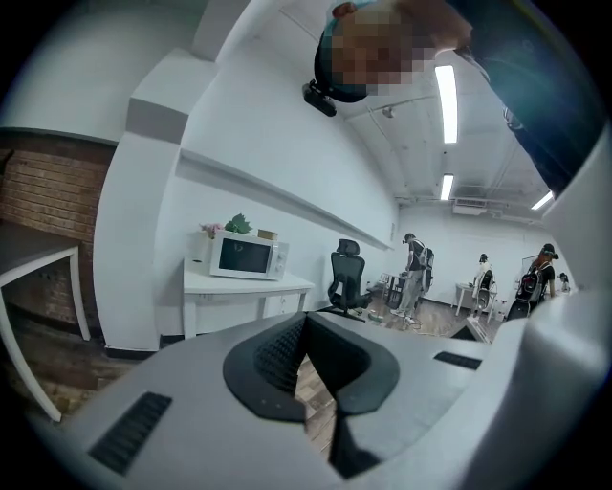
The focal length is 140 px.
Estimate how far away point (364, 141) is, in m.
2.206
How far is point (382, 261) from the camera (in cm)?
396.0
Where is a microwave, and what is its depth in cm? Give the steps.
Location: (236, 256)
Edges: (211, 252), (286, 259)
Apparent size = √((286 - 211)² + (259 - 252)²) = 75 px
True size ≈ 42.6 cm
Depth = focal length × true size / apparent size = 140 × 42.6 / 75 = 79.5 cm
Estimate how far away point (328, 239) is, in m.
2.041
